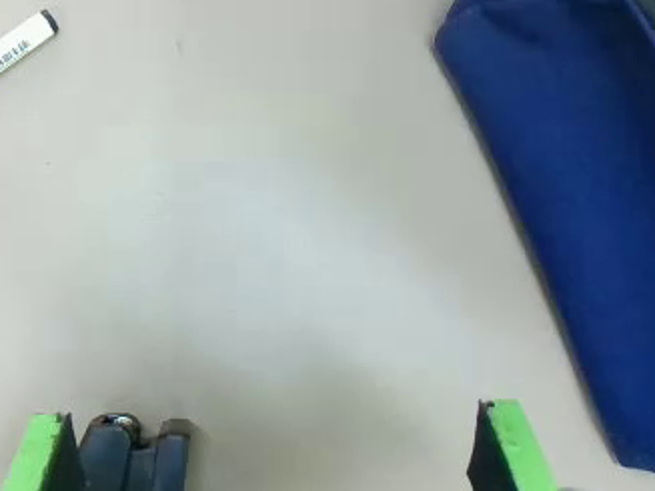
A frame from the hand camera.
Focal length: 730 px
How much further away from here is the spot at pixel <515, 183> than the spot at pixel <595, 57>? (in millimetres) 40 millimetres
